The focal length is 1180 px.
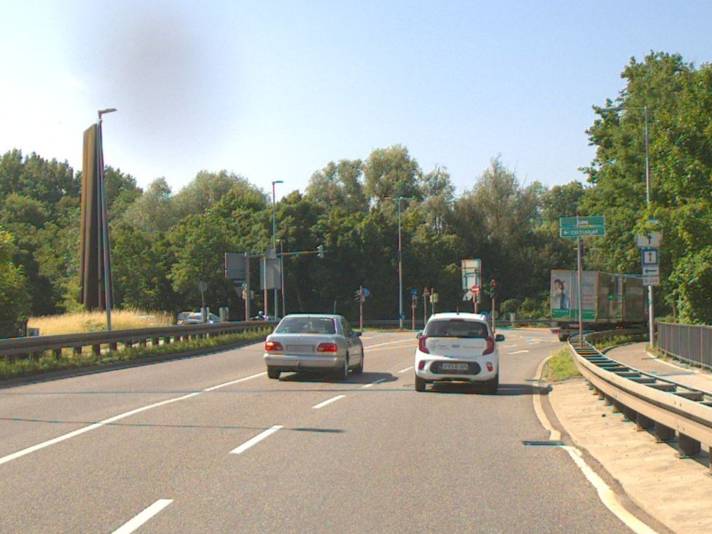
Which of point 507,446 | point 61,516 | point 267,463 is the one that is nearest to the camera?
point 61,516

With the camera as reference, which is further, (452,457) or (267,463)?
(452,457)

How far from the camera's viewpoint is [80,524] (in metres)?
8.21

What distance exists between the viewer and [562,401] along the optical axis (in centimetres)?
1921

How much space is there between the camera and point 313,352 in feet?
81.4

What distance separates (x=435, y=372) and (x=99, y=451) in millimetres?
10457

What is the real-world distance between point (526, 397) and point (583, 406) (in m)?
3.08

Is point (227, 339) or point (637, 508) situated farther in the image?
point (227, 339)

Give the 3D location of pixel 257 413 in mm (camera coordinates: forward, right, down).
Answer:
(16975, -1420, 2023)

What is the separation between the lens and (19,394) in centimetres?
2023

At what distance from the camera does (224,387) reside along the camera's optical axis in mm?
23054

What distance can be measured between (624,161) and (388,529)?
41822 millimetres

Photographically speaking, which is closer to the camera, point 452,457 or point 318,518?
point 318,518

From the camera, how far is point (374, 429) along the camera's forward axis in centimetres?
1513

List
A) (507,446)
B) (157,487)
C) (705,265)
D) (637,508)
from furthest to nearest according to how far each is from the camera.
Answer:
(705,265) → (507,446) → (157,487) → (637,508)

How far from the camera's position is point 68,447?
41.9 feet

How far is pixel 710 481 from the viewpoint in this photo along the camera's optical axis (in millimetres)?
9625

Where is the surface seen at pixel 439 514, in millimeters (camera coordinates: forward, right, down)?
(8698, 623, 1759)

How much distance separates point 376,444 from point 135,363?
18.0 metres

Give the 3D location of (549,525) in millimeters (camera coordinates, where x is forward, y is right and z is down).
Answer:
(8428, 1397, 1781)

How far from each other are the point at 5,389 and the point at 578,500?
14.5 metres

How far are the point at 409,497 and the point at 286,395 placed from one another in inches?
459

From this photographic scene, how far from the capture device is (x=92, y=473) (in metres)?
10.6
